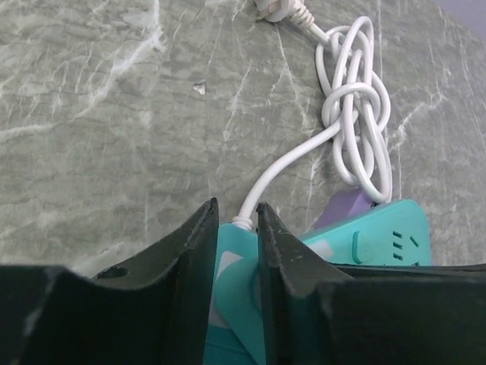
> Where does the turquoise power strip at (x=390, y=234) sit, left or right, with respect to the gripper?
Right
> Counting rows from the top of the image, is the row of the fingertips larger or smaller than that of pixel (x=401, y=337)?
Smaller
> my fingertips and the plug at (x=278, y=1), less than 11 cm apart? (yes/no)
No
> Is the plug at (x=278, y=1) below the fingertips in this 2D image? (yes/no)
No
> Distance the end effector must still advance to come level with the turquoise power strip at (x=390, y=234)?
About 1.1 cm
